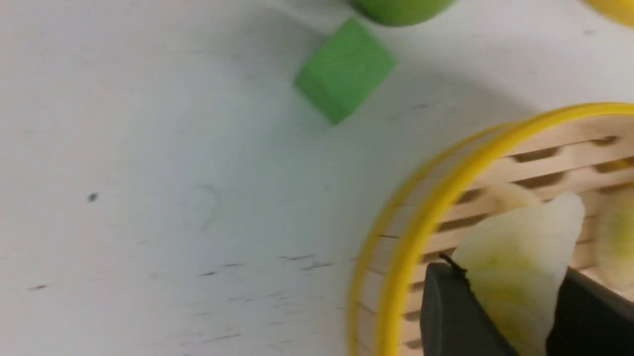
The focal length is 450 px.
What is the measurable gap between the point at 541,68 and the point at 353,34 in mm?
135

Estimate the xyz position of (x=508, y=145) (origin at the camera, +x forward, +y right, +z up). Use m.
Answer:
(0.196, 0.083, 0.017)

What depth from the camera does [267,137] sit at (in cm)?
24.2

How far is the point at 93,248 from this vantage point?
224mm

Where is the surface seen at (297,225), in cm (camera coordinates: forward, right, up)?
(24.4, -1.2, -2.3)

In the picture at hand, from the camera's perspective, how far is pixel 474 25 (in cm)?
26.7

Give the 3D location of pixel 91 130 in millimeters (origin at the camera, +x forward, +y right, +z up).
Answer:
(224, -113, 26)

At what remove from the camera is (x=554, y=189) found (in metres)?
0.241

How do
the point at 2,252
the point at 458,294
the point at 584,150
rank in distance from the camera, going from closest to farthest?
the point at 458,294
the point at 2,252
the point at 584,150

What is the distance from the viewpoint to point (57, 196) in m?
0.221

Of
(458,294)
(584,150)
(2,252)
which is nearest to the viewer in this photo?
(458,294)

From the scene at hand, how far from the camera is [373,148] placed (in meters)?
0.254

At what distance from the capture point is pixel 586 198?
0.248 metres

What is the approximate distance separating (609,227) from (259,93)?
0.205 metres

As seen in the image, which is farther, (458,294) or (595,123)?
(595,123)

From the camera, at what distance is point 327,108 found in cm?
23.6

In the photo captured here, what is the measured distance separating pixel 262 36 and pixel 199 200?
0.094 m

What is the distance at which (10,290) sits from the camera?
217 mm

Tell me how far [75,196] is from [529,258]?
20.6 centimetres

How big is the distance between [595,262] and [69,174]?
28.0 cm

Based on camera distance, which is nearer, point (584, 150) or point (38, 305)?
point (38, 305)
